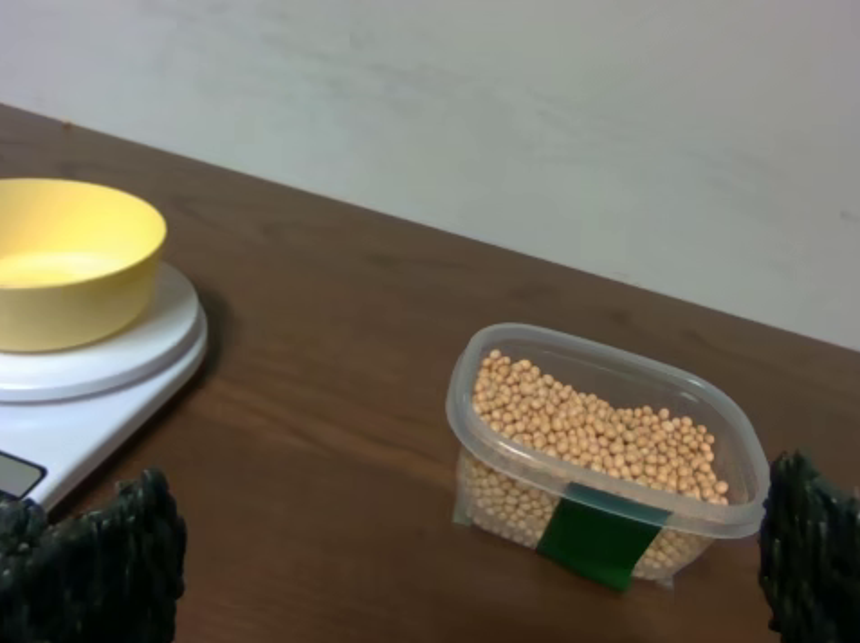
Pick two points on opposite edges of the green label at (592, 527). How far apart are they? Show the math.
Real span ≈ 4.5 cm
Edge pixels: (556, 509), (642, 552)
Span in pixels = sqrt((642 - 556)^2 + (552 - 509)^2) = 96 px
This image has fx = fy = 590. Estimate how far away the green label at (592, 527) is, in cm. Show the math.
Depth = focal length * real span / span in pixels = 590 * 4.5 / 96 = 27.7 cm
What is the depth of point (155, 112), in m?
0.60
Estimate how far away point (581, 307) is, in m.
0.53
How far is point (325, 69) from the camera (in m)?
0.55
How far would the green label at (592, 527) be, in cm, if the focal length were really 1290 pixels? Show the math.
Depth = focal length * real span / span in pixels = 1290 * 4.5 / 96 = 60.5 cm
